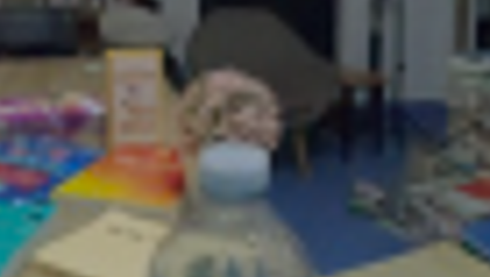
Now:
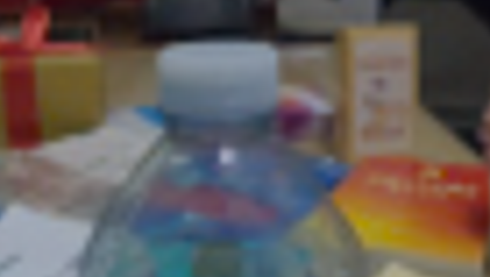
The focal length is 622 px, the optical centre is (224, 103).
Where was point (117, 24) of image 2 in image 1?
out of view
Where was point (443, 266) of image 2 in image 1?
[147, 209]
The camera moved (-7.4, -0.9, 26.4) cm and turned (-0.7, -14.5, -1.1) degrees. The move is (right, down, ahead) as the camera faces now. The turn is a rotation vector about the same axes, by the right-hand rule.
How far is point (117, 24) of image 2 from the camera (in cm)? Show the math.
In image 1: out of view, so can't triangulate
Depth by eye ~ 327.4 cm
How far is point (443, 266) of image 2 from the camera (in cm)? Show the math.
In image 1: (147, 209)
Lens distortion: too large to triangulate
Depth by eye ~ 42.4 cm
